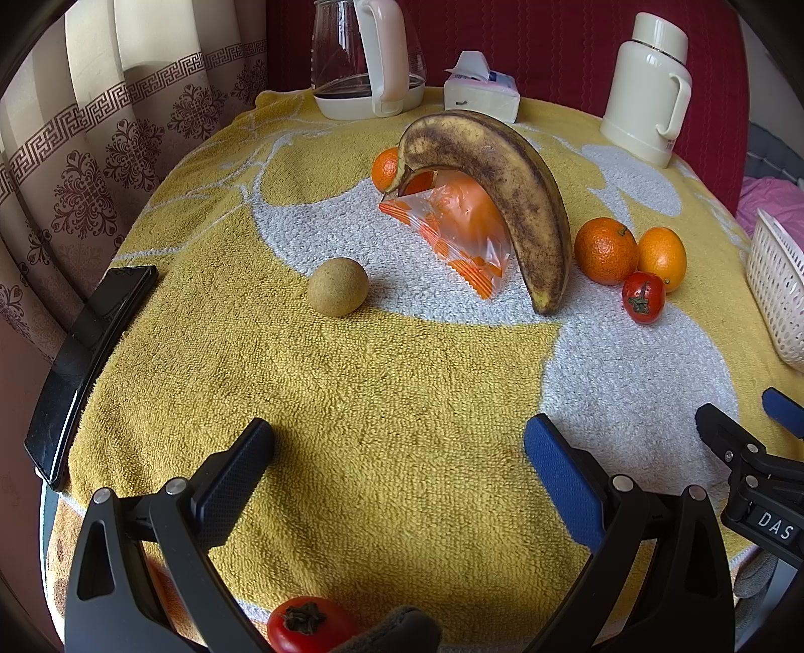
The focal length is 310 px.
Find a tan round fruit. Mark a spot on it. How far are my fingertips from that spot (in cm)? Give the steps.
Where the fingertips would meet: at (398, 411), depth ≈ 13.1 cm
Tan round fruit: at (337, 288), depth ≈ 13.1 cm
Forward = object depth - fingertip depth = 13.1 - 13.1 = 0.0 cm
Right of the fingertips ≈ -2.6 cm
Down from the fingertips ≈ -5.3 cm
Distance = √(forward² + right² + down²) = √(0.0² + (-2.6)² + (-5.3)²) = 5.9 cm
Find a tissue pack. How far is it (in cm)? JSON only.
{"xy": [479, 93], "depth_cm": 28.3}
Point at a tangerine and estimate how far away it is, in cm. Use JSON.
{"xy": [606, 249], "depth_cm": 13.2}
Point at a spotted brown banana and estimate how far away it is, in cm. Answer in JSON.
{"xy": [507, 196], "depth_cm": 11.3}
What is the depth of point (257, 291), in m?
0.155
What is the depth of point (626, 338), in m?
0.130
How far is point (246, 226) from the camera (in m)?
0.187
